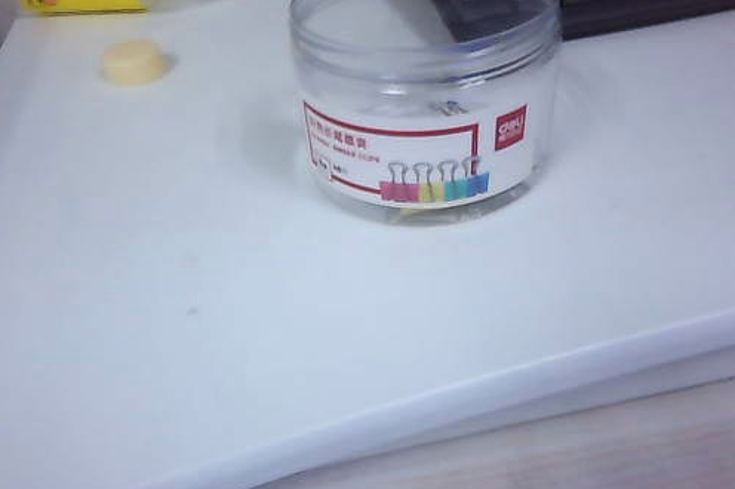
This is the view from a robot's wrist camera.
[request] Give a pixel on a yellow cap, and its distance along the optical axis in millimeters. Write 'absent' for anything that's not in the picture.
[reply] (x=135, y=61), 368 millimetres
